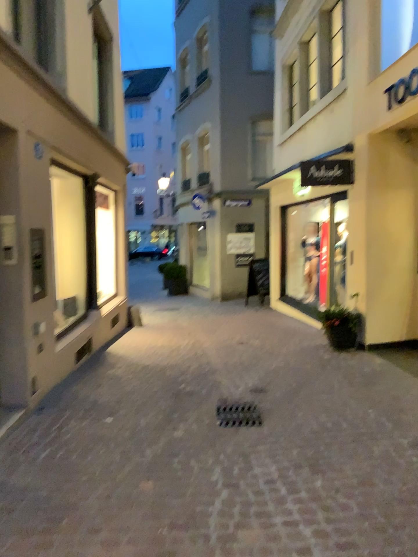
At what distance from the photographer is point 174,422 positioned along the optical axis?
12.3ft

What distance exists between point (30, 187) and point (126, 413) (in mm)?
2157

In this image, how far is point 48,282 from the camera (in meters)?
4.46

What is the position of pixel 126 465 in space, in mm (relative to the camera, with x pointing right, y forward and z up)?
(-523, 2955, -1236)

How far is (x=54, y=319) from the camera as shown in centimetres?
456

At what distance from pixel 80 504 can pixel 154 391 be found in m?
2.00

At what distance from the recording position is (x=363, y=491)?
257 centimetres

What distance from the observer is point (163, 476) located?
2816 mm

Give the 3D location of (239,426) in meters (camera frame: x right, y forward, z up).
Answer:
(0.25, 3.71, -1.24)

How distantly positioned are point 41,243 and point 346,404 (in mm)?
3157

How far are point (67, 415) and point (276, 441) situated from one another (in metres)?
1.73

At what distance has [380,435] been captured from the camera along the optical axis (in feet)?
10.9

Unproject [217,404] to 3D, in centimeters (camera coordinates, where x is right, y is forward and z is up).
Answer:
(9, 411, -118)

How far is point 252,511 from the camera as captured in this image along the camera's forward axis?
2.40 metres

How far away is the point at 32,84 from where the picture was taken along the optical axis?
408 cm

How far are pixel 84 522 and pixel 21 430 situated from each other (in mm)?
1521

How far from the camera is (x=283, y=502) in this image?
2.48 metres
